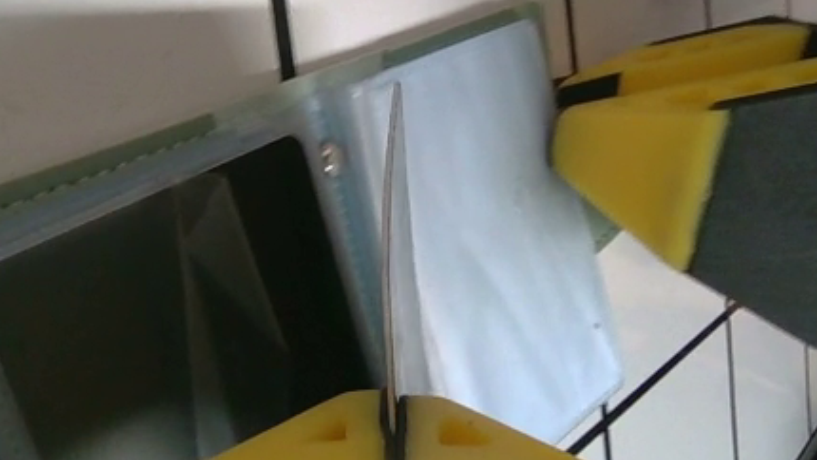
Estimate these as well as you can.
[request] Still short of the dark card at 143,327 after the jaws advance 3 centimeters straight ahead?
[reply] no
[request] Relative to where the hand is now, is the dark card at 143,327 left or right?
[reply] The dark card at 143,327? left.
